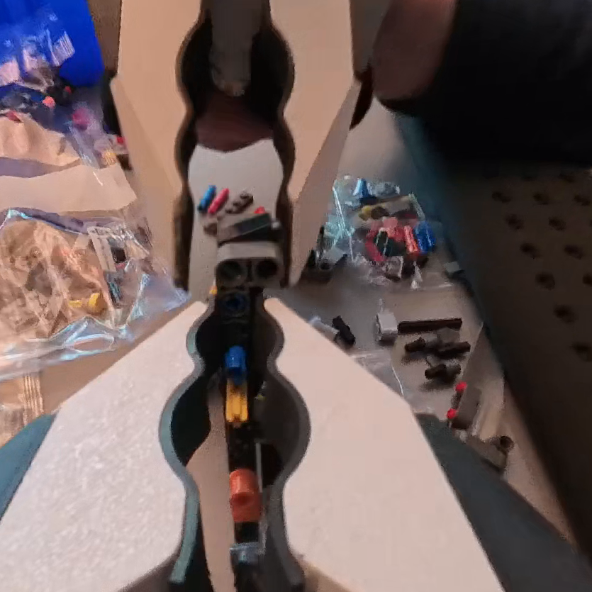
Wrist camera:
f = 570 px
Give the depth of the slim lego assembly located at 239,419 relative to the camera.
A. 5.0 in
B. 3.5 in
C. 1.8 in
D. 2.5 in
A.
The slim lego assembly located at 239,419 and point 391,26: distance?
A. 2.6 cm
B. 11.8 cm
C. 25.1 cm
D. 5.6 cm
C.
